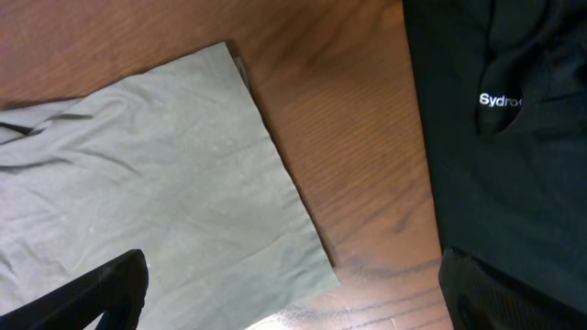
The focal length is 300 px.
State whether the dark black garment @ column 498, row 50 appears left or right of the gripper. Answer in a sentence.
The side of the gripper that the dark black garment @ column 498, row 50 is on is the right.
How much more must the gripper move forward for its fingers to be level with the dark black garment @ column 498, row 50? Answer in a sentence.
To be level with the dark black garment @ column 498, row 50, the gripper must still advance 20.6 centimeters.
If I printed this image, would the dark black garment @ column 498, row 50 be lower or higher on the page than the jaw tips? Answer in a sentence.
In the image, the dark black garment @ column 498, row 50 appears higher than the jaw tips.
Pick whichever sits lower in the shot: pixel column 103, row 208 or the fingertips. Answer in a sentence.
In the shot, the fingertips appear lower than pixel column 103, row 208.
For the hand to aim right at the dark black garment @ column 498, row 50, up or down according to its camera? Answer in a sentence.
To face the dark black garment @ column 498, row 50 head-on, the arm should shift in its camera frame up.
